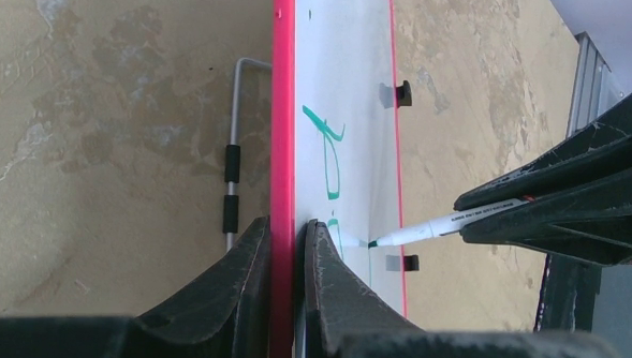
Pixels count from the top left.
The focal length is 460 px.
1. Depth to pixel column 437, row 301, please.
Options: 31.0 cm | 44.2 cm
44.2 cm
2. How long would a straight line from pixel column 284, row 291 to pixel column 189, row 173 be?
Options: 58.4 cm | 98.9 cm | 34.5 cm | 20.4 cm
20.4 cm
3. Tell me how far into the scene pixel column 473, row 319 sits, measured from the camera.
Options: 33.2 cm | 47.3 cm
47.3 cm
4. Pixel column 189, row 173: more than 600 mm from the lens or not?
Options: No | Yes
No
